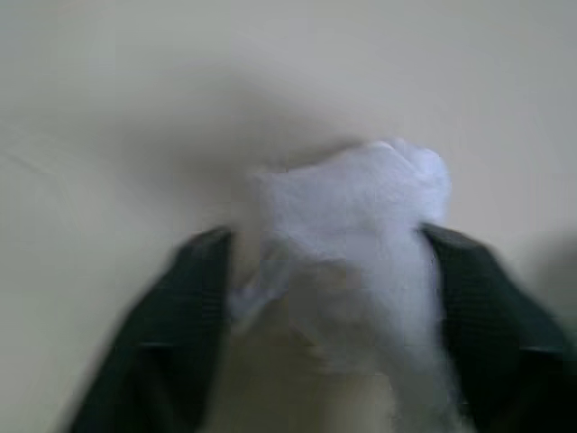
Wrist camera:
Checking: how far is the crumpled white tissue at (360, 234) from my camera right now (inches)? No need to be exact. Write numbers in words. Three inches
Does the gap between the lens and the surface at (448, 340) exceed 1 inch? Yes
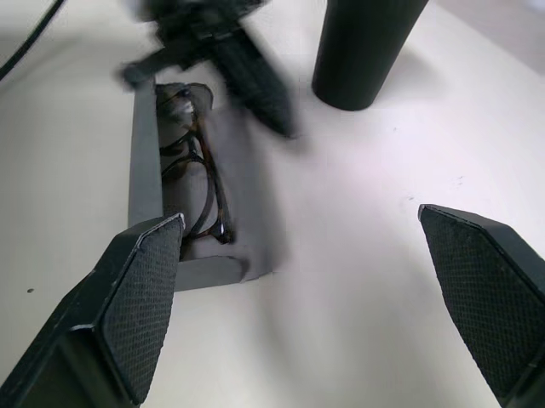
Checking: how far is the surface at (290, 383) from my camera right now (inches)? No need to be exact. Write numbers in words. Six inches
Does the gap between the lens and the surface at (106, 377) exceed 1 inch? Yes
